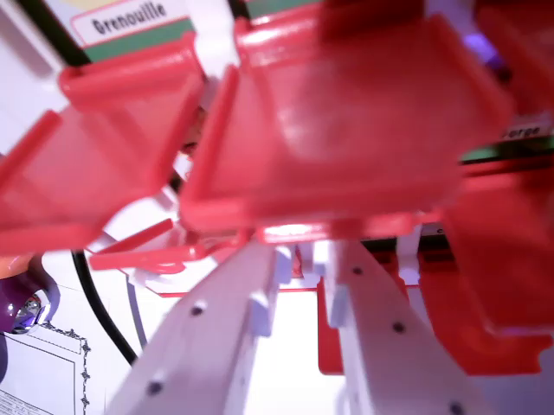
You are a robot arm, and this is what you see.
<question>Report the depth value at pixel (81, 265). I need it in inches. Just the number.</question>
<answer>4.8</answer>
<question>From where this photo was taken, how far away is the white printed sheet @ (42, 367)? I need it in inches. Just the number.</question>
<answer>6.6</answer>
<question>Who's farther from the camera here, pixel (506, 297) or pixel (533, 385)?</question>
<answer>pixel (533, 385)</answer>
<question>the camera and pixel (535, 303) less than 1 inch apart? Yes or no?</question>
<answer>No</answer>
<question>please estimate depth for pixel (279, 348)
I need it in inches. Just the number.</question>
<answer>5.2</answer>
